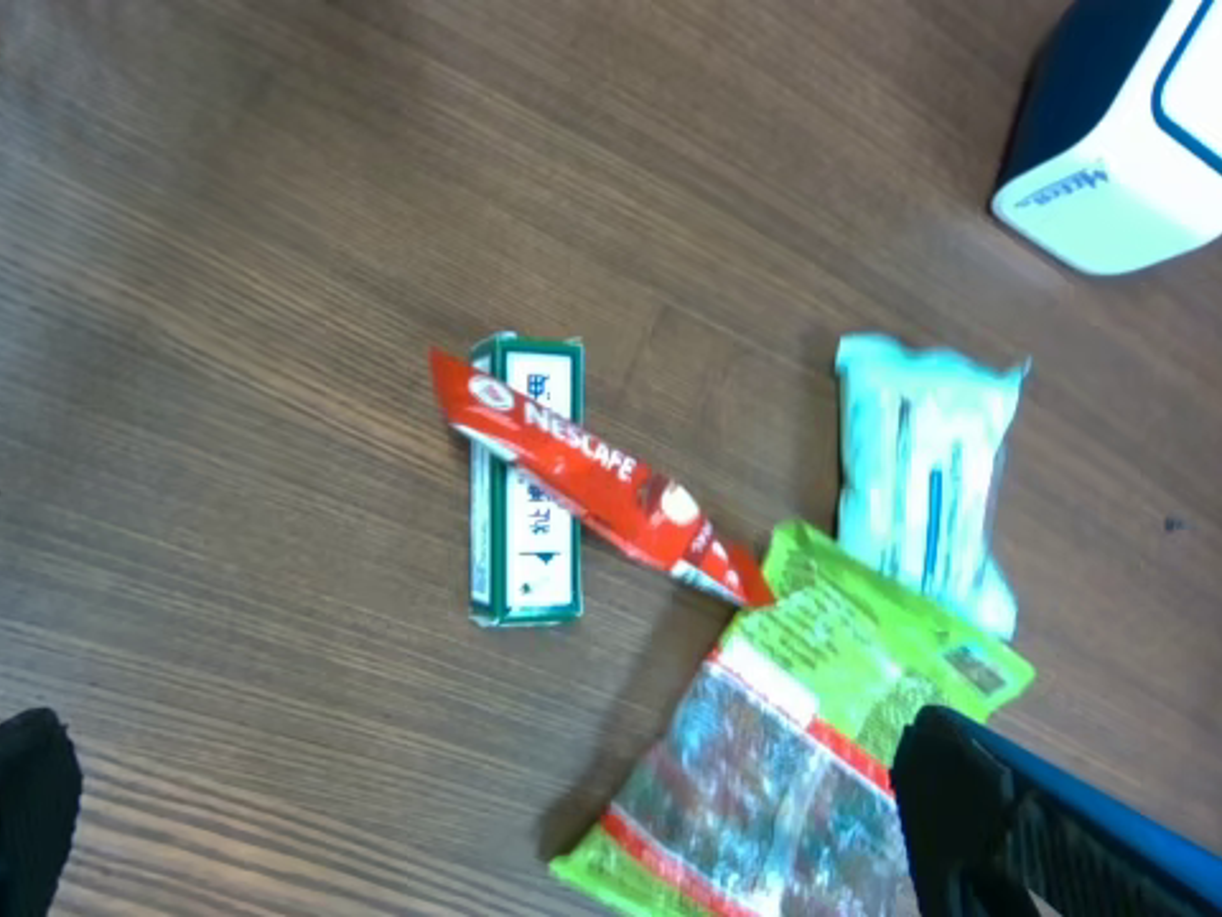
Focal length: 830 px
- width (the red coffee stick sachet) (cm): 2.6
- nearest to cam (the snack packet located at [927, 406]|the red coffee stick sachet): red coffee stick sachet
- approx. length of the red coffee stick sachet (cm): 15.4
